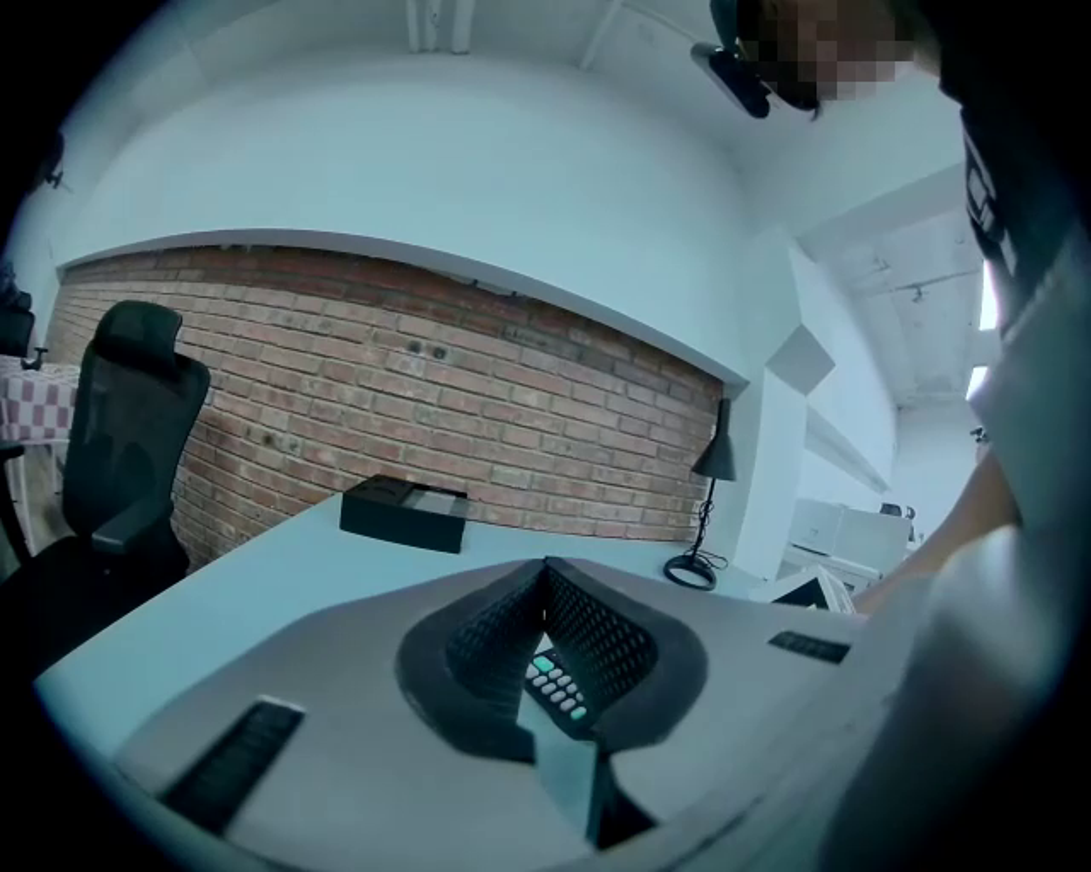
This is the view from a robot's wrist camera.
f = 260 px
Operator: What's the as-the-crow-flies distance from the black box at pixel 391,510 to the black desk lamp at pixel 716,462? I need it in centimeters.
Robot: About 72.8 cm
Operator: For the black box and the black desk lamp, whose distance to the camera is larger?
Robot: The black desk lamp
